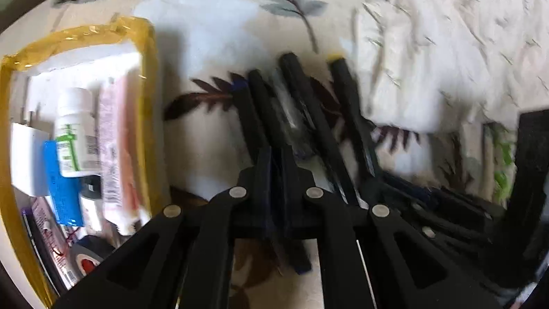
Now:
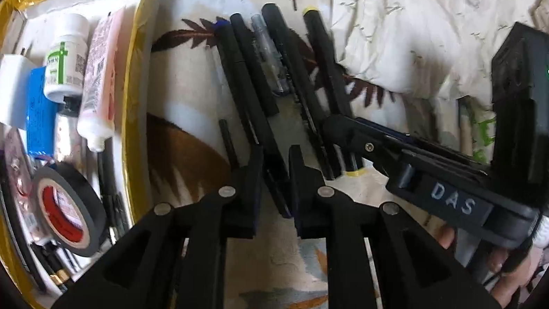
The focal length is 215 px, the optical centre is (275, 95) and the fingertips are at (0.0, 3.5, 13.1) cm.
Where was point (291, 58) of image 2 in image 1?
[313, 115]
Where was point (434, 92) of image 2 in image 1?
[460, 123]
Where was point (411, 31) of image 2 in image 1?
[441, 69]
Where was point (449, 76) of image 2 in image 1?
[476, 103]
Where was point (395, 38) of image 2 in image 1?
[424, 80]
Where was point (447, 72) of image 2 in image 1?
[475, 103]
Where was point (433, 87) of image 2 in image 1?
[460, 118]
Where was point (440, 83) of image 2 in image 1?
[467, 112]
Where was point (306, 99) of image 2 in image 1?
[329, 157]
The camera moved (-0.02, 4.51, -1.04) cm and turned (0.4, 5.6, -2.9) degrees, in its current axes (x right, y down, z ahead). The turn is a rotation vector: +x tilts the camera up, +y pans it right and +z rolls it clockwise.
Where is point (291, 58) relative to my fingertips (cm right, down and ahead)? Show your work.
Same point in image 1: (313, 115)
Lens distortion: small
With the camera's turn undone = (313, 115) rotated by (-0.4, -5.6, 2.9) degrees = (291, 118)
Shift in y = 118 - 58 = 60 px
Pixels from centre = 118 - 95 = 23 px
Depth = (focal length × move down - pixels from centre × move ahead) / shift = (215 × 4.51 - 23 × (-1.04)) / 60 = (969.65 - (-23.92)) / 60 = 993.57 / 60 = 16.6 cm
Right of the camera = (x - centre x) × depth / focal length = (291 - 275) × 16.6 / 215 = 1.2 cm
Down from the camera = (y - centre y) × depth / focal length = (58 - 95) × 16.6 / 215 = -2.9 cm
From the fingertips = (right, down, depth) - fingertips = (1.2, -2.9, 16.6) - (0.0, 3.5, 13.1) = (1.2, -6.4, 3.5) cm
Between the fingers? no
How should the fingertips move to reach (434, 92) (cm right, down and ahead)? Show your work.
Same point in image 1: (460, 123)
Lens distortion: too large to triangulate
Depth by eye ≈ 19.7 cm
Right of the camera ≈ 18.3 cm
Down from the camera ≈ -0.3 cm
From the fingertips = (right, down, depth) - fingertips = (18.3, -0.3, 19.7) - (0.0, 3.5, 13.1) = (18.3, -3.8, 6.6) cm
Between the fingers? no
